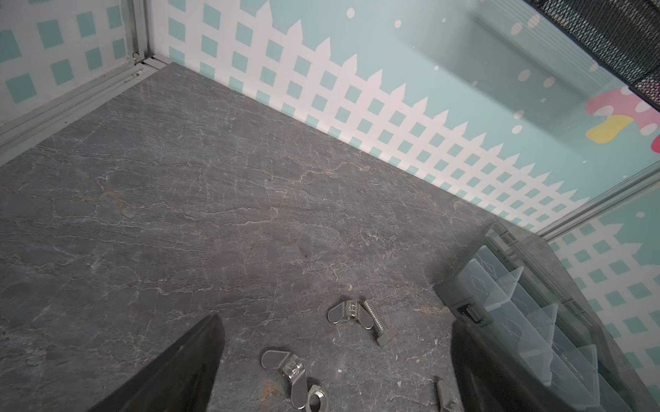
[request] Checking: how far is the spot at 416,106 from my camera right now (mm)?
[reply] 531 millimetres.
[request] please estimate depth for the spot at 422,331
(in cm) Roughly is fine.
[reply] 32 centimetres.
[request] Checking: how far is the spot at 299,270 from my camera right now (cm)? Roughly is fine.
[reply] 30 centimetres.
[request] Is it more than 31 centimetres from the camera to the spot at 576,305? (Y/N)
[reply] Y.
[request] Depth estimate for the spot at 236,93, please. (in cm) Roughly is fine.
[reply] 47 centimetres.
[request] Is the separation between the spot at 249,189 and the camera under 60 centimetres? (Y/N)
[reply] Y.
